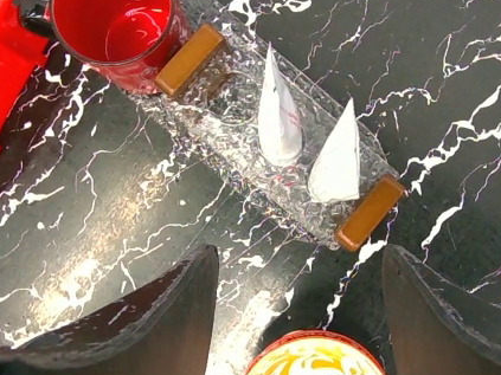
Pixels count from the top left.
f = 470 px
The red cup seen at (x=117, y=15) - right of the hand or not?
[a] No
[b] Yes
[a]
What is the separation between the fingertips and the small brown bar seen at (x=380, y=199)?
[a] 329 millimetres
[b] 188 millimetres
[b]
Along the approach direction, how far must the gripper still advance to reach the red cup seen at (x=117, y=15)?
[a] 66 millimetres
[b] 139 millimetres
[c] 296 millimetres
[c]
